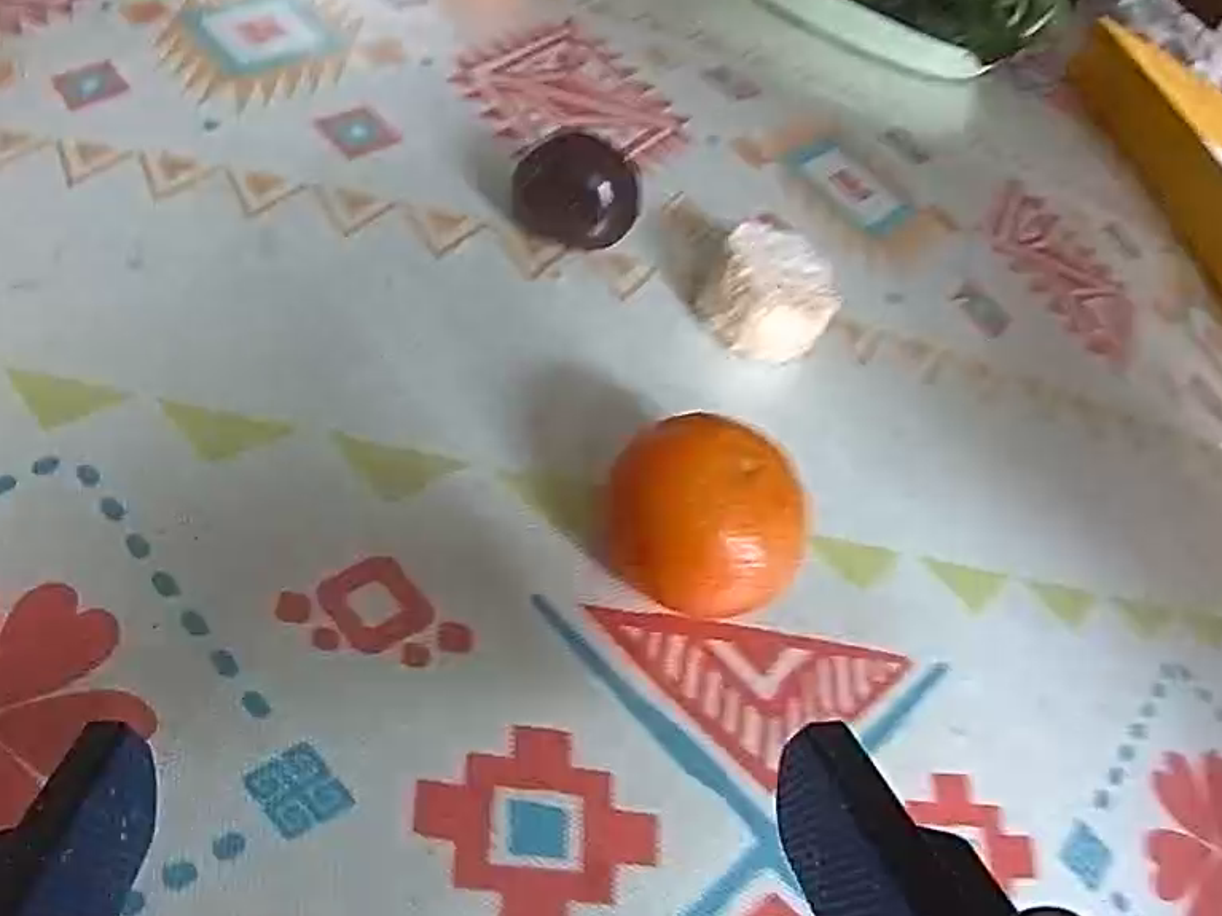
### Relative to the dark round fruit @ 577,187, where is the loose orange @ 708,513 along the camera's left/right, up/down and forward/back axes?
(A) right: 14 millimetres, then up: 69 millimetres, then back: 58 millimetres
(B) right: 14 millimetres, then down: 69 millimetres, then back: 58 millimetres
B

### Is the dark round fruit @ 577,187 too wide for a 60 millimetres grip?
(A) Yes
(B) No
B

